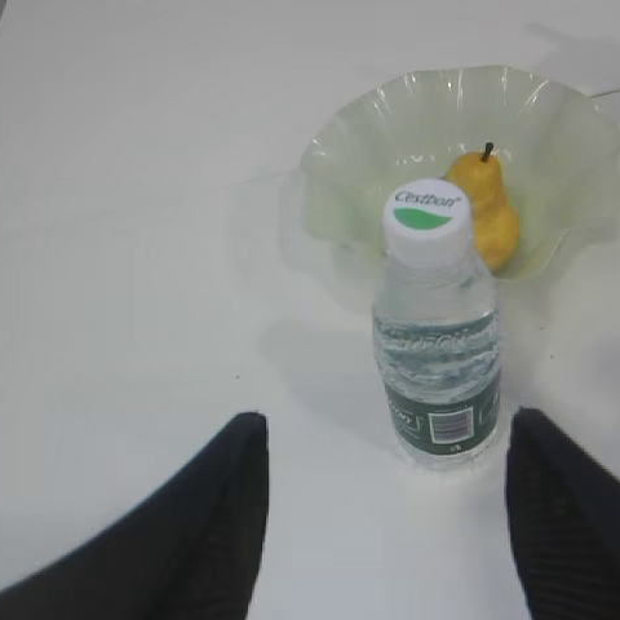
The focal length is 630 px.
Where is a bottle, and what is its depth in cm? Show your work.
Location: (435, 335)
Edges: (373, 324), (497, 324)
Size in pixels = 497 - 373 = 124 px
Physical size: about 5.3 cm
Distance = focal length * physical size / size in pixels = 630 * 5.3 / 124 = 26.9 cm
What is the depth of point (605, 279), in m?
0.419
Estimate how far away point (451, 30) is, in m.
0.633
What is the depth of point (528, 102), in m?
0.476
